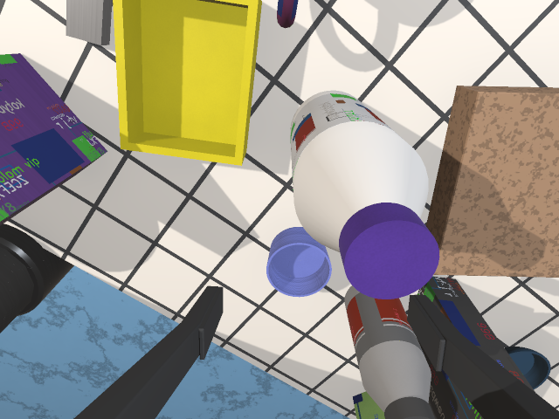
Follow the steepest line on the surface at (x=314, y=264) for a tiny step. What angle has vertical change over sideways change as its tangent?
1 deg
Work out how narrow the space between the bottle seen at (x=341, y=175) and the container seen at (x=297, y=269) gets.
5 cm
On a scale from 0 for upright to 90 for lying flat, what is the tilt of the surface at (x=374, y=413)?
0 deg
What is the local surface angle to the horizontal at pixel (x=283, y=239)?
86 deg
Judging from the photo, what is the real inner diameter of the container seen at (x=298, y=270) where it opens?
5 cm
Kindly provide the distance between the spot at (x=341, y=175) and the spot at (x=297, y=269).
19 cm
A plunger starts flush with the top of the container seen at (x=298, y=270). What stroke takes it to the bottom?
2 cm
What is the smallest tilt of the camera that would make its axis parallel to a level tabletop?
64 deg
